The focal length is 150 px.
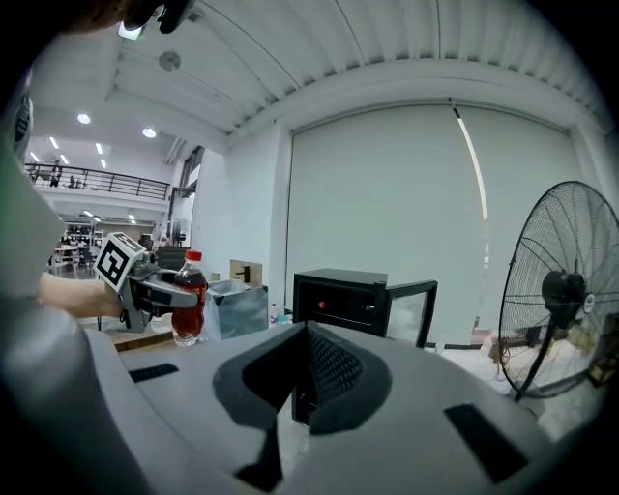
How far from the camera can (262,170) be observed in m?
1.413

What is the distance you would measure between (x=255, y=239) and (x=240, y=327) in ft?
2.716

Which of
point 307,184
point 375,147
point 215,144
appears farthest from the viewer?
point 215,144

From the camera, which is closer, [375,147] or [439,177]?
[439,177]

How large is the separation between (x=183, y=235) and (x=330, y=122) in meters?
3.160

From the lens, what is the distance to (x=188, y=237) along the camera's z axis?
9.377 ft

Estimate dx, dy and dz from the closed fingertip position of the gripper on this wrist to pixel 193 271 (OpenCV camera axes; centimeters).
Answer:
(-19.8, -1.2, 11.0)

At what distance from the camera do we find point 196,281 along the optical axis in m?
0.213

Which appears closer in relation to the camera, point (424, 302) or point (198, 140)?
point (424, 302)

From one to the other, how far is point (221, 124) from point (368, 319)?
2686 mm

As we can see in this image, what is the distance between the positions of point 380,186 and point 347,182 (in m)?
0.278

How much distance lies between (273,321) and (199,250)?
1.921 m

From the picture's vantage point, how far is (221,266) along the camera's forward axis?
1774mm

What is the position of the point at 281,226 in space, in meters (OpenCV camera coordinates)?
(-0.281, -0.214, 1.430)

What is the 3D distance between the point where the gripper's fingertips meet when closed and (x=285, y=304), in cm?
151.5

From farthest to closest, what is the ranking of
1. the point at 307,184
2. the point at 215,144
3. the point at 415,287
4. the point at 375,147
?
the point at 215,144, the point at 307,184, the point at 375,147, the point at 415,287

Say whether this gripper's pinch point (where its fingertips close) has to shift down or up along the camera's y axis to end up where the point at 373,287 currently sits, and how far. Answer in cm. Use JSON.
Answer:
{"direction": "down", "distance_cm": 8.4}

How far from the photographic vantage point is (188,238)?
9.315 ft

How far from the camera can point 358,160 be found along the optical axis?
3.650 ft

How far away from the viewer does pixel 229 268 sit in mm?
1677

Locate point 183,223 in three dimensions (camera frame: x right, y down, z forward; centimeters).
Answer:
(-325.3, -62.6, 303.4)

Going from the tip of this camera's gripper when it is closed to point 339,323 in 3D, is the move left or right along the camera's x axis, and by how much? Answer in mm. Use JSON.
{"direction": "right", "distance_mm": 131}

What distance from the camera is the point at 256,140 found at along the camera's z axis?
150.6cm

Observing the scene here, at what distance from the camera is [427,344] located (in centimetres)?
79.9

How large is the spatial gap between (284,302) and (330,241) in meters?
0.813

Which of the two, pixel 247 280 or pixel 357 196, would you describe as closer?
pixel 357 196

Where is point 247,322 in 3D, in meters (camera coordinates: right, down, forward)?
(-0.517, 0.609, 1.070)
